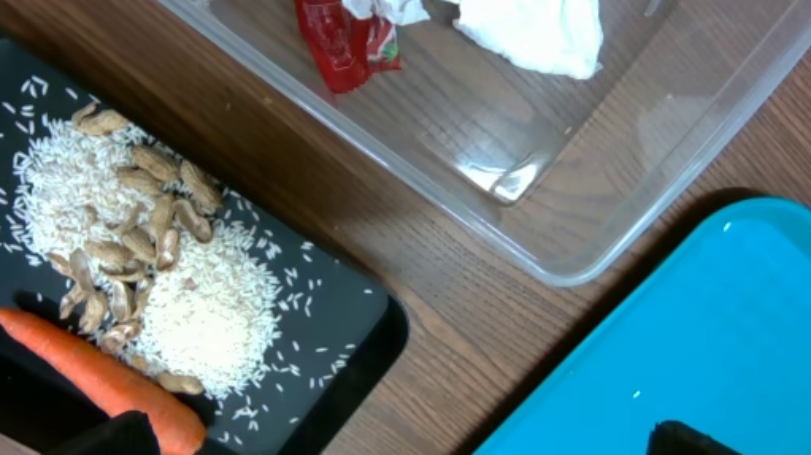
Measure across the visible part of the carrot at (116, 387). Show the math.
Actual size: about 13.2 cm
Opposite edges: (9, 309), (199, 447)
Size in pixels = sqrt((199 - 9)^2 + (447 - 309)^2) = 235 px
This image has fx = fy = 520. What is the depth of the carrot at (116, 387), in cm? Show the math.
Depth = focal length * actual size / size in pixels = 520 * 13.2 / 235 = 29.2 cm
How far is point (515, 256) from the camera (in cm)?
20.2
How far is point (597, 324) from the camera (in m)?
0.32
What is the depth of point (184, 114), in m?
0.27
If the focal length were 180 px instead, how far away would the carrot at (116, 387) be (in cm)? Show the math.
Depth = focal length * actual size / size in pixels = 180 * 13.2 / 235 = 10.1 cm
